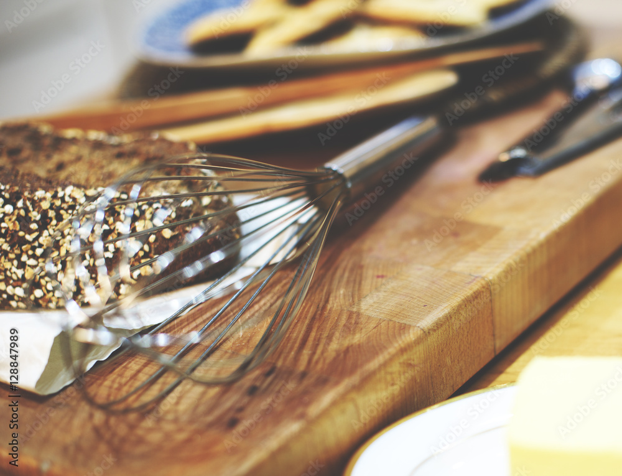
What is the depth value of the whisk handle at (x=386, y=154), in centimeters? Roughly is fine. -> about 47 centimeters
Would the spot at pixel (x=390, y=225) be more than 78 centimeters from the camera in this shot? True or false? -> false
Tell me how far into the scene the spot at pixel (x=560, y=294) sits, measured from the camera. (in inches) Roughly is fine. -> about 16 inches
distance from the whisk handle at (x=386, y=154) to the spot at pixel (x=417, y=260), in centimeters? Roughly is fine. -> about 9 centimeters
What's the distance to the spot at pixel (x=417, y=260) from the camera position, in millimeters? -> about 400 millimeters
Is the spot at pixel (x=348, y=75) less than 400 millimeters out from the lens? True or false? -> false
